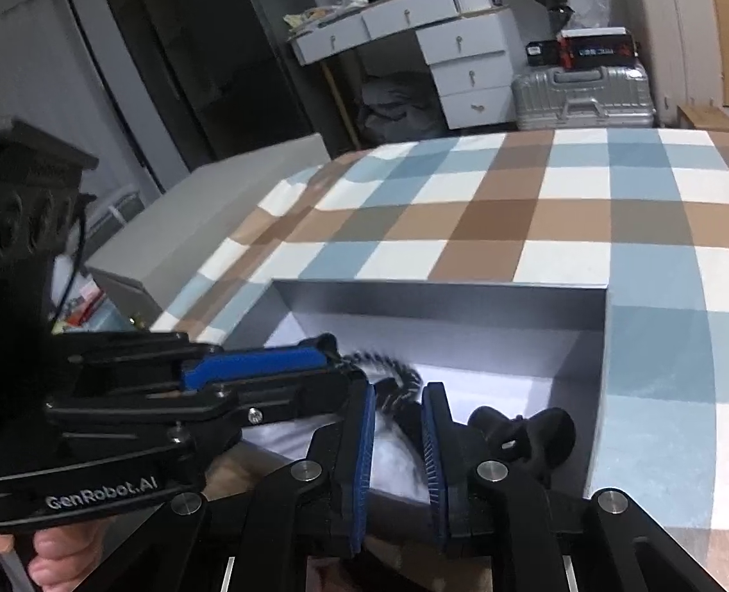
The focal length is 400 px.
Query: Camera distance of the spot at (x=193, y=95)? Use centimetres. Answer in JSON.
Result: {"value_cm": 207.4}
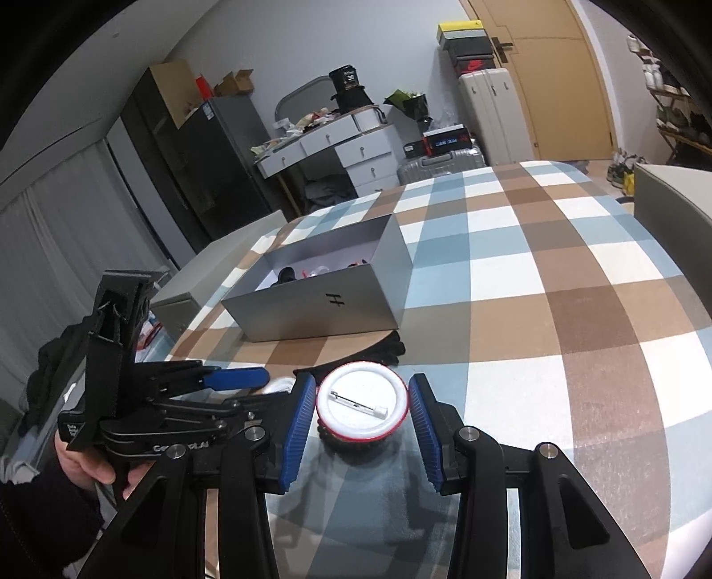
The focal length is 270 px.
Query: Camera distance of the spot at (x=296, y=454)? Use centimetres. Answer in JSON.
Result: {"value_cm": 8.0}
